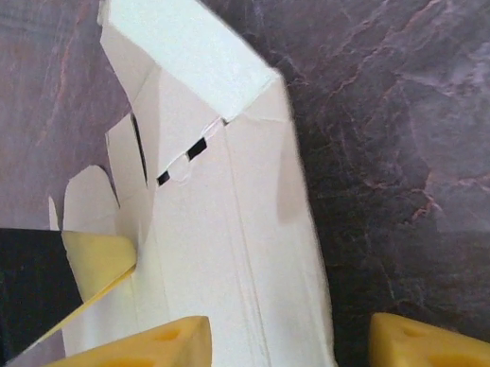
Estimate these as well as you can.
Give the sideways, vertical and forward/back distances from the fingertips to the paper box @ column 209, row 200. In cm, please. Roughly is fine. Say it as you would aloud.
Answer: Left: three centimetres, up: zero centimetres and forward: six centimetres.
